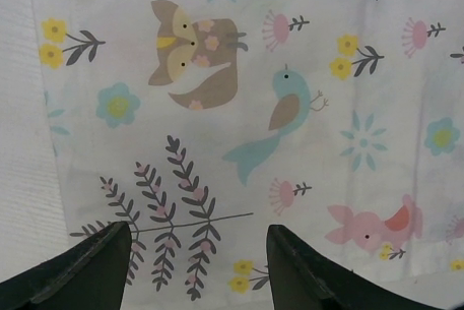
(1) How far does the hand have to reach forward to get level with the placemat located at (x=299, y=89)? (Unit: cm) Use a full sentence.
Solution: For the fingertips to be even with the placemat located at (x=299, y=89), the arm must advance 13.0 centimetres.
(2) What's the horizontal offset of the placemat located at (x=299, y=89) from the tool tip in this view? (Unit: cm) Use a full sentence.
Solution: To be in line with the placemat located at (x=299, y=89), the fingertips should slide 6.1 centimetres to the right.
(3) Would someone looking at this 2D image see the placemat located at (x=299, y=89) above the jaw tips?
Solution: Yes.
